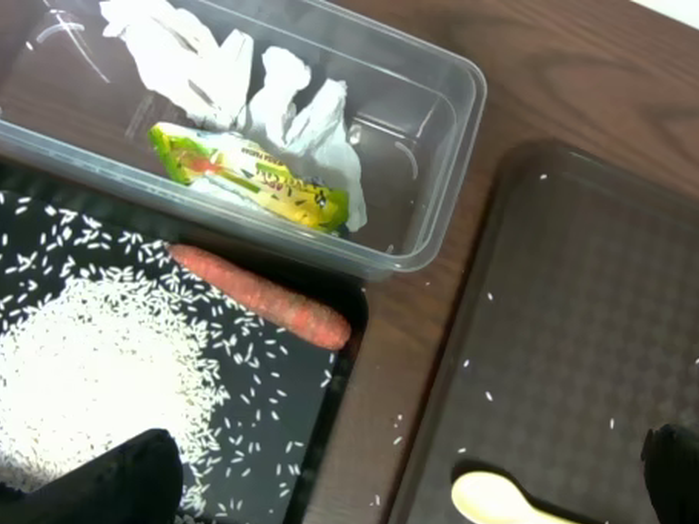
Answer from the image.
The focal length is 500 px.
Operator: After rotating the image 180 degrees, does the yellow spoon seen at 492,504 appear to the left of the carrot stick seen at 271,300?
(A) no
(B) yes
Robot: (B)
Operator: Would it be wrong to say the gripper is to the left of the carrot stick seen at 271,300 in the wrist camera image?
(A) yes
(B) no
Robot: (A)
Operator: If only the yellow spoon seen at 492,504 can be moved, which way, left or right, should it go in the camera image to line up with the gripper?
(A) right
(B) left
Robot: (B)
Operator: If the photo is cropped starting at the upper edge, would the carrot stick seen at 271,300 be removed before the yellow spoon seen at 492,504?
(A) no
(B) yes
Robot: (B)
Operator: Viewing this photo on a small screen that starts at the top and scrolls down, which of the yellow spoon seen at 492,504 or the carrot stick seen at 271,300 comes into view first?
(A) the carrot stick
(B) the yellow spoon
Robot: (A)
